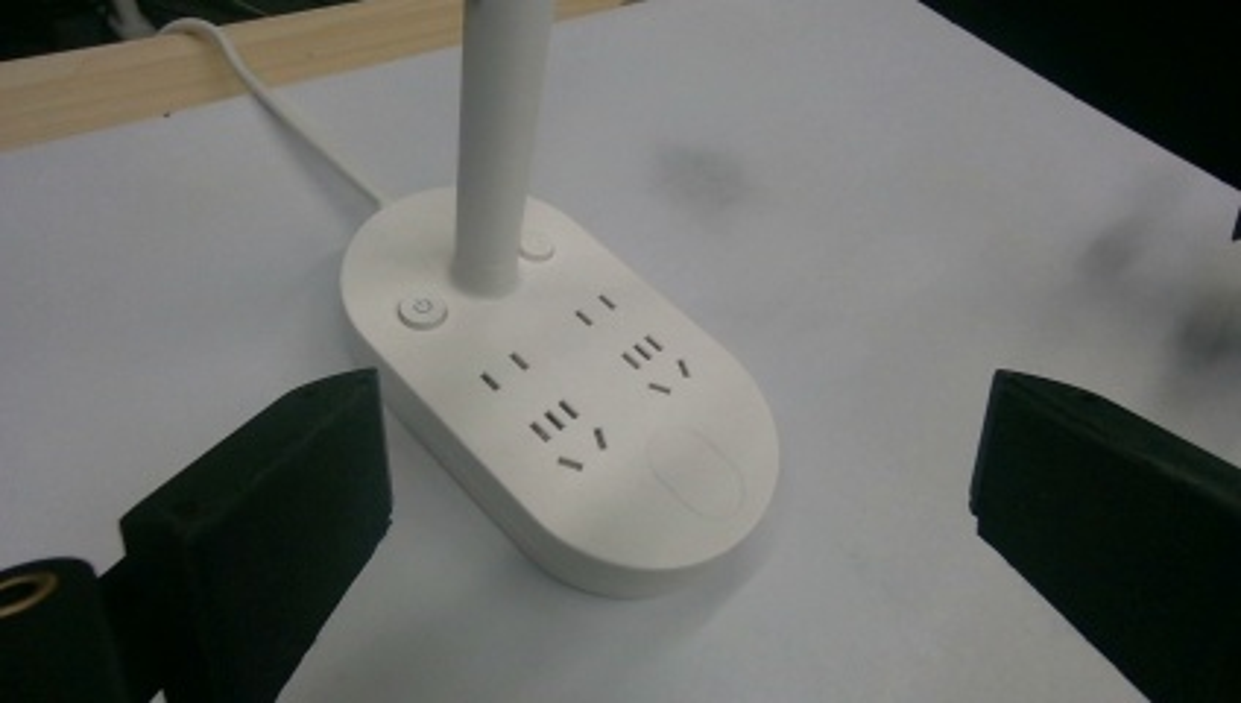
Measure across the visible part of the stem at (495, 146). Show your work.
Actual span ~ 2.1 cm
Edges: (460, 145), (533, 148)
Span in pixels = sqrt((533 - 460)**2 + (148 - 145)**2) = 73 px
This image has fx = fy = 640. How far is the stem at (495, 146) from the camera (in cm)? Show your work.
Depth = focal length * actual span / span in pixels = 640 * 2.1 / 73 = 18.4 cm
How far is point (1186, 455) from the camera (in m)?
0.067
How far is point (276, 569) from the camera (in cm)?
6.7
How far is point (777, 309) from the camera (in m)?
0.302
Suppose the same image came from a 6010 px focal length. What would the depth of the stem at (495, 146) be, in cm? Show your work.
Depth = focal length * actual span / span in pixels = 6010 * 2.1 / 73 = 172.9 cm
